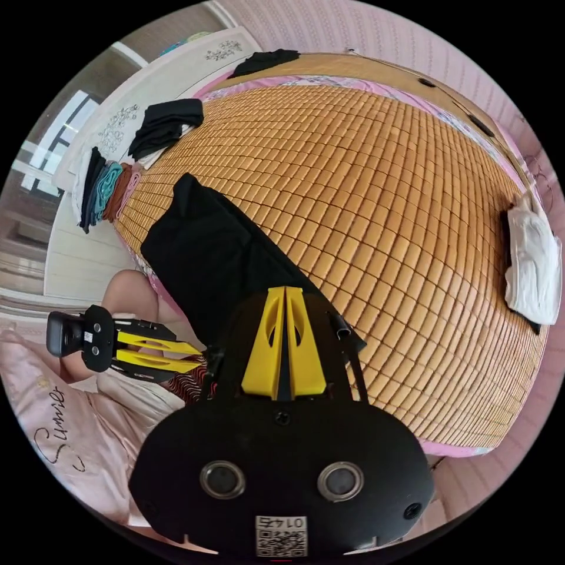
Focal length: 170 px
How far apart, point to point, are pixel column 403, row 180 and pixel column 177, row 303? In centimetres, please. Number only.
45.8

distance camera pixel column 246, row 195
In centimetres, please. Number only.
26.2

If I'm looking through this camera, how far away is pixel column 284, row 264? In centimetres, please. Number only.
22.6

Judging from the image, how far is pixel column 361, row 319 from pixel column 246, row 195? In centimetres, please. Number only.
27.1

What's the camera depth reading for pixel column 177, row 303? In centimetres, please. Number only.
28.2

